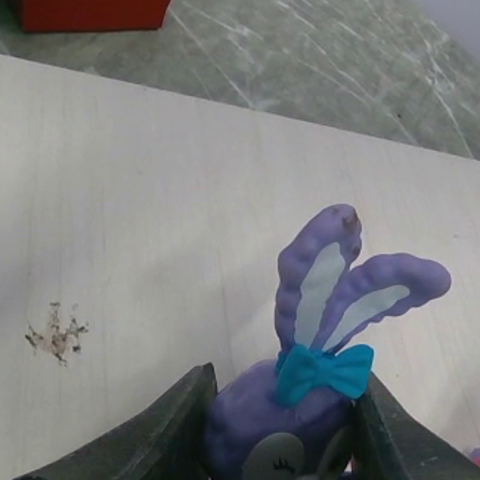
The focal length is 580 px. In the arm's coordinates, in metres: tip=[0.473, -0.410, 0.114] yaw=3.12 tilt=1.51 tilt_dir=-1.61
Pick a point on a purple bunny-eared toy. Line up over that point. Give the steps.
Purple bunny-eared toy: pixel (331, 287)
Spot straight below the gripper: (283, 381)
Offset right in the image ≈ -0.009 m (measured in the arm's xy plane; from this camera angle, the point appears right of the landing spot)
Offset up in the image ≈ -0.004 m
Image right, in the arm's axes = (cos(yaw), sin(yaw)) = (cos(3.12), sin(3.12)) = (-1.000, 0.022)
Image up, in the arm's axes = (-sin(yaw), cos(yaw)) = (-0.022, -1.000)
Move = offset right × image right + offset up × image up = -0.009 × (-1.000, 0.022) + (-0.004) × (-0.022, -1.000) = (0.009, 0.004) m
New position = tip + move = (0.473, -0.410) + (0.009, 0.004) = (0.482, -0.406) m
Length of the move = √(0.009² + 0.004²) = 0.010 m
Lined up before the move (within 0.02 m)? 0.010 < 0.02, so yes
